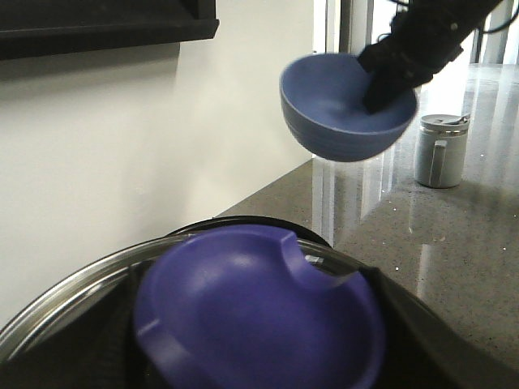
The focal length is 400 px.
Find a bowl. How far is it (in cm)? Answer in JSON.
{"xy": [323, 87], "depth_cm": 47.5}
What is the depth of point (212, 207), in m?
0.682
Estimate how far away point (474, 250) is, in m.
0.575
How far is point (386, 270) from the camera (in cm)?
54.0
